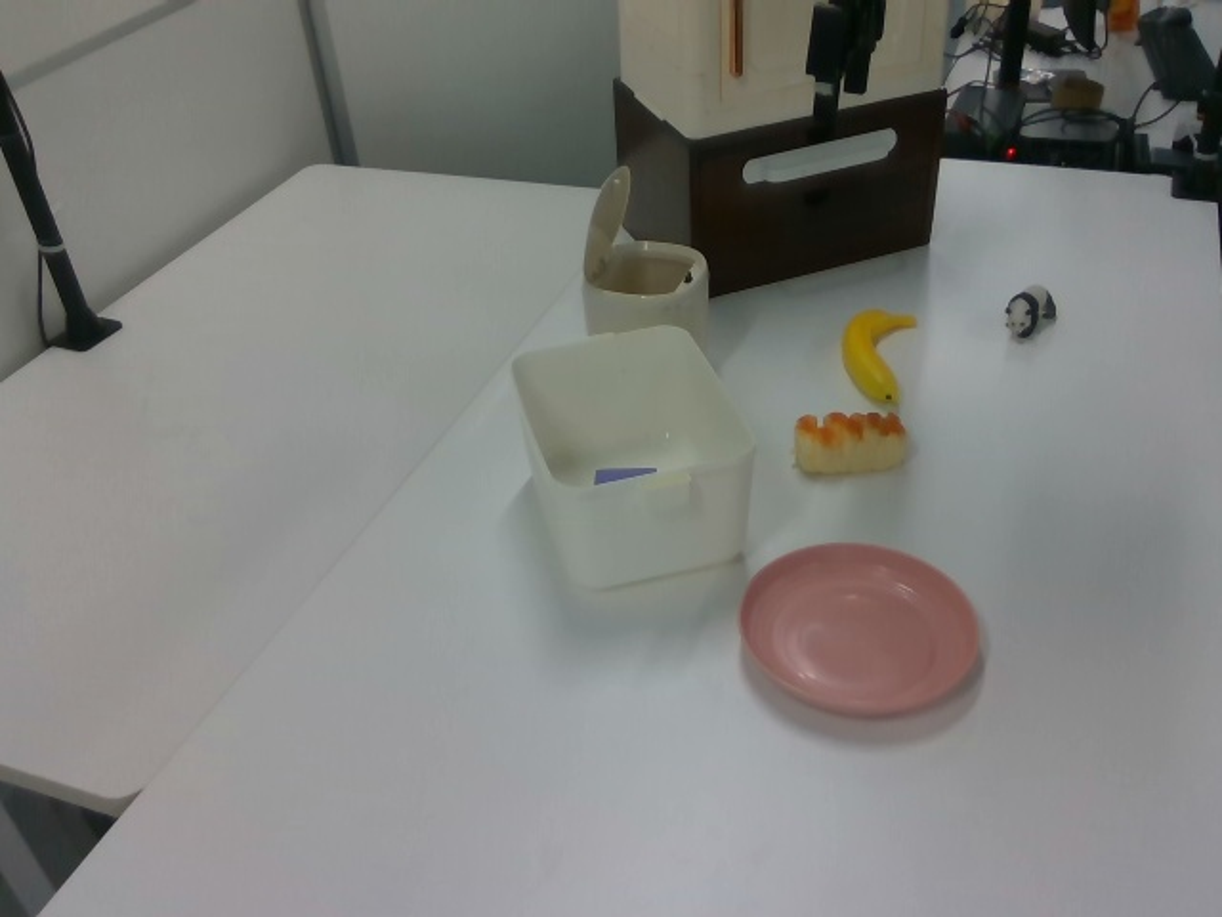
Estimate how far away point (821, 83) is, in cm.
105.2
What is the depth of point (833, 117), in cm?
107.1
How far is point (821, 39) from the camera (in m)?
1.018
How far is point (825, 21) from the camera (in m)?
1.011
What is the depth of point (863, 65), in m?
1.127
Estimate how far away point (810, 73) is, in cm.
103.5
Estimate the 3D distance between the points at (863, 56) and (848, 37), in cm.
7.8
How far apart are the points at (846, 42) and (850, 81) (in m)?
0.101
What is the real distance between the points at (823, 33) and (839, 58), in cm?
3.4
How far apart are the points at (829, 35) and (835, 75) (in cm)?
3.5
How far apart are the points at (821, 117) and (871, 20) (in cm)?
9.9
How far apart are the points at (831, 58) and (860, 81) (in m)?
0.127
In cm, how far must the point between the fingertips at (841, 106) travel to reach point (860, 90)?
4.4
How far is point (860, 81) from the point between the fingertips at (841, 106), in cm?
4.5
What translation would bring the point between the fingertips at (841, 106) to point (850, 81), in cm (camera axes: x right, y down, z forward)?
1.5, -3.3, 2.8
